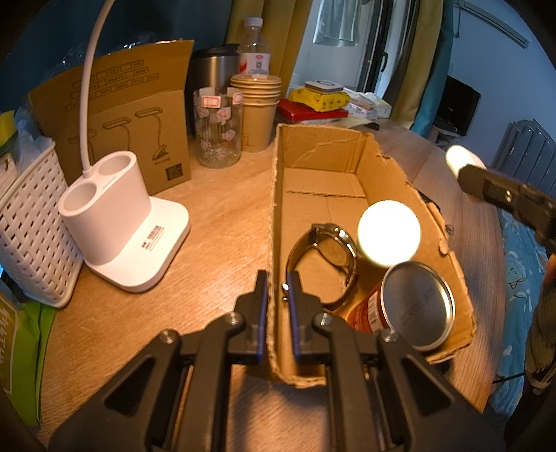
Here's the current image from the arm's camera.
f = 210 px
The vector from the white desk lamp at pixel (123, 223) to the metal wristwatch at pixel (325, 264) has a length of eighteen centimetres.
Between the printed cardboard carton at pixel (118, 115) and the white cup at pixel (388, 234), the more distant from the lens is the printed cardboard carton.
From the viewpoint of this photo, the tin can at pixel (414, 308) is nine centimetres away.
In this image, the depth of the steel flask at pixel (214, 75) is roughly twenty-five centimetres.
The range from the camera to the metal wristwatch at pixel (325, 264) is eighteen centimetres.
